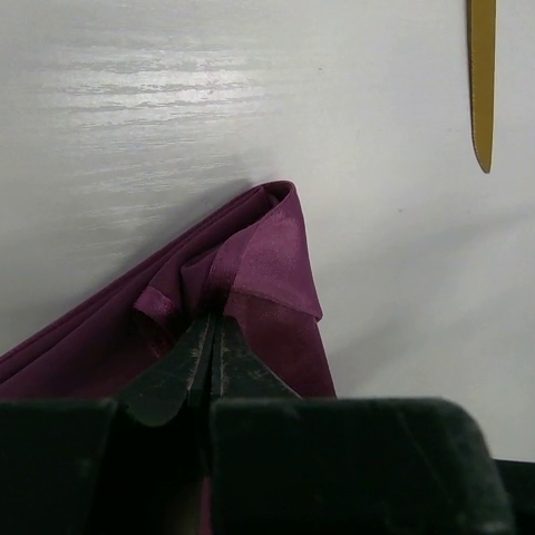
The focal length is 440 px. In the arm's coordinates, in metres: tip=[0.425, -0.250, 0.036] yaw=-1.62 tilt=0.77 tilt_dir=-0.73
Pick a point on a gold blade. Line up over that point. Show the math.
Gold blade: pixel (484, 119)
Going straight down, the gripper lands at: (188, 300)
Error right in the image ≈ 0.174 m
Error up in the image ≈ 0.068 m
Image right, in the arm's axes = (cos(yaw), sin(yaw)) = (cos(-1.62), sin(-1.62)) = (-0.049, -0.999)
Image up, in the arm's axes = (-sin(yaw), cos(yaw)) = (0.999, -0.049)
Move = error right × image right + error up × image up = 0.174 × (-0.049, -0.999) + 0.068 × (0.999, -0.049) = (0.059, -0.177) m
Target = tip + move = (0.425, -0.250) + (0.059, -0.177) = (0.484, -0.427) m
Length of the move = √(0.059² + (-0.177)²) = 0.187 m
Already lined up (within 0.02 m)? 0.187 ≥ 0.02, so no
